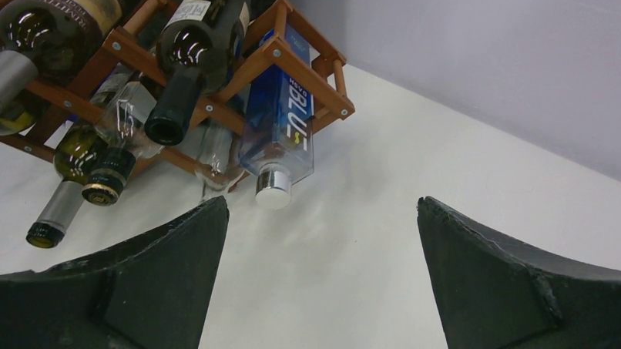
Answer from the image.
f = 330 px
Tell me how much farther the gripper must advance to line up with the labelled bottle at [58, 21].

9.0 inches

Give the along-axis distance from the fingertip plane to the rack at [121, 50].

8.1 inches

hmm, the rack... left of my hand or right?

left

